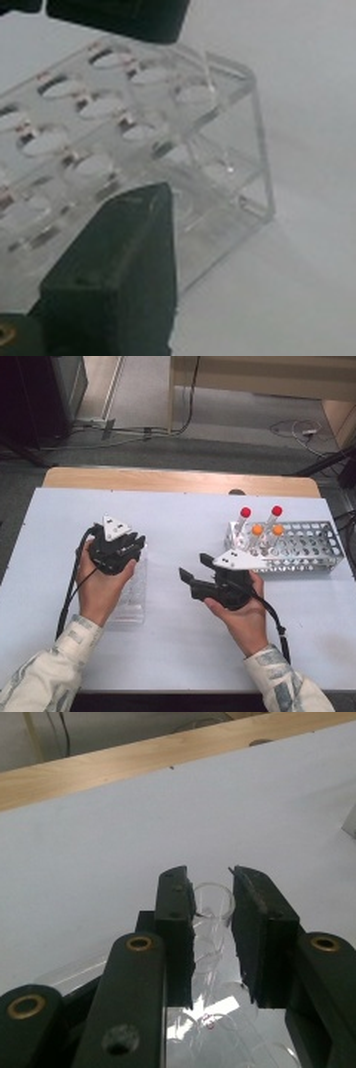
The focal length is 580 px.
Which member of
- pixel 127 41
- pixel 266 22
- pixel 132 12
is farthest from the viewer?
pixel 266 22

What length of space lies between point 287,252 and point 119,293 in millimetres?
171

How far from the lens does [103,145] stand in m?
0.20

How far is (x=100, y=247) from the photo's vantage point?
8.4cm

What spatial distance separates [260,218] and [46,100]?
97 mm

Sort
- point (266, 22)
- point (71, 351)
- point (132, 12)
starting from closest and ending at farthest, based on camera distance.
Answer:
point (71, 351) < point (132, 12) < point (266, 22)

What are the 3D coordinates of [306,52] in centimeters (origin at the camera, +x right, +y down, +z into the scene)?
(7.9, -7.6, 35.4)

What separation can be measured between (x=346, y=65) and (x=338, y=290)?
16.4 centimetres

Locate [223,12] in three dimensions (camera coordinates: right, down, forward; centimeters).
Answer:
(3.3, -11.4, 41.4)

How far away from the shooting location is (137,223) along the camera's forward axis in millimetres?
90

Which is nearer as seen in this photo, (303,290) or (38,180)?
(38,180)

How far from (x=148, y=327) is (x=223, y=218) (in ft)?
0.51

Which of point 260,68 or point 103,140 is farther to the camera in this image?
point 260,68

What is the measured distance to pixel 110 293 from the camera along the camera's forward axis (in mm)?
73

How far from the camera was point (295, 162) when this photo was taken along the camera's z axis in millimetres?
279

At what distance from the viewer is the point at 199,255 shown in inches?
9.21

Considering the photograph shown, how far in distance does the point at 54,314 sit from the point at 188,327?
15.1cm

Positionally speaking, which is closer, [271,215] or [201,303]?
[201,303]

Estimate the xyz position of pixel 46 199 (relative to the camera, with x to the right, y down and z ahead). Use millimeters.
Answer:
(-39, 7, 187)

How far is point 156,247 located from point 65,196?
10.0cm

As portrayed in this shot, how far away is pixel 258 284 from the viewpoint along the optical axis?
0.23 metres

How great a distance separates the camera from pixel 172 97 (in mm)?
212

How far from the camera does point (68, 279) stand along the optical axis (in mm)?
76
